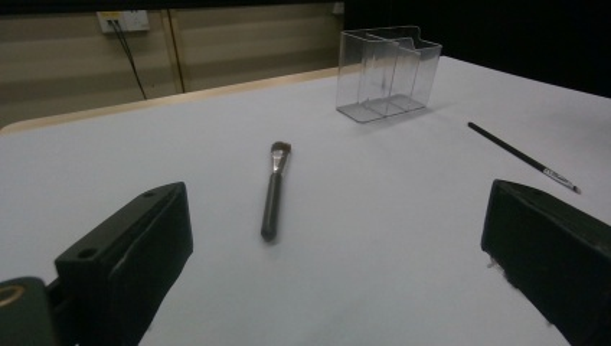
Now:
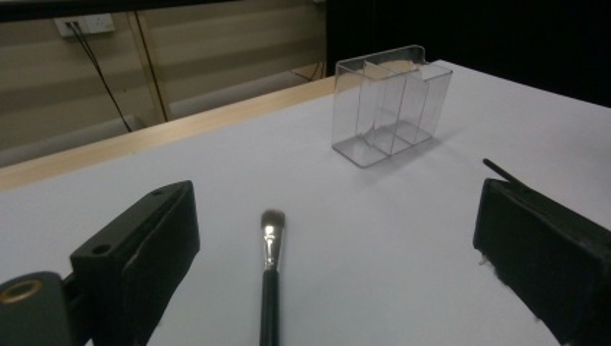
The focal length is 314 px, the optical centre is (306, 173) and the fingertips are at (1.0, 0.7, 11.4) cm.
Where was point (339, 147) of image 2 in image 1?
[342, 109]
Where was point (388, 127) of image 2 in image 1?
[386, 99]
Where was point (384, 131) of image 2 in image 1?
[382, 101]
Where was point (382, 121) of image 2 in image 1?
[381, 95]
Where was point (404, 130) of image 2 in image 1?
[400, 101]
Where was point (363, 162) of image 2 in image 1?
[362, 119]
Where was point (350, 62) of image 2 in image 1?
[354, 32]
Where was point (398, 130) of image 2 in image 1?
[394, 100]
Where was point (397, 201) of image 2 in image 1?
[388, 146]
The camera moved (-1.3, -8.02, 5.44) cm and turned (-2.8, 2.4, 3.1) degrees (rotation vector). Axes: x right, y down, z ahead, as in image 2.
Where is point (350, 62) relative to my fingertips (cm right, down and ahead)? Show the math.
In image 1: (354, 32)
Lens distortion: small
Corrected for the turn = (354, 32) rotated by (2.8, -2.4, -3.1) degrees = (333, 12)
Disparity in y = 12 - 62 = -50 px
Pixels from centre = 12 - 173 = -161 px
Depth = (focal length * move down - pixels from centre * move ahead) / disparity = (314 * (-8.02) - (-161) * 5.44) / (-50) = (-2518.28 - (-875.84)) / (-50) = -1642.44 / (-50) = 32.8 cm
Right of the camera = (x - centre x) * depth / focal length = (350 - 306) * 32.8 / 314 = 4.6 cm
Down from the camera = (y - centre y) * depth / focal length = (62 - 173) * 32.8 / 314 = -11.6 cm
From the fingertips = (right, down, depth) - fingertips = (4.6, -11.6, 32.8) - (1.0, 0.7, 11.4) = (3.6, -12.3, 21.4) cm
Is that point where the fingertips would close? no
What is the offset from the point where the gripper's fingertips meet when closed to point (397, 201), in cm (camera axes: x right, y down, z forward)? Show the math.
In image 1: (388, 146)
Lens distortion: small
Corrected for the turn = (388, 146) rotated by (2.8, -2.4, -3.1) degrees = (373, 127)
Disparity in y = 127 - 201 = -74 px
Pixels from centre = 127 - 173 = -46 px
Depth = (focal length * move down - pixels from centre * move ahead) / disparity = (314 * (-8.02) - (-46) * 5.44) / (-74) = (-2518.28 - (-250.24)) / (-74) = -2268.04 / (-74) = 30.6 cm
Right of the camera = (x - centre x) * depth / focal length = (397 - 306) * 30.6 / 314 = 8.9 cm
Down from the camera = (y - centre y) * depth / focal length = (201 - 173) * 30.6 / 314 = 2.7 cm
From the fingertips = (right, down, depth) - fingertips = (8.9, 2.7, 30.6) - (1.0, 0.7, 11.4) = (7.9, 2.0, 19.2) cm
Is that point where the fingertips would close? no
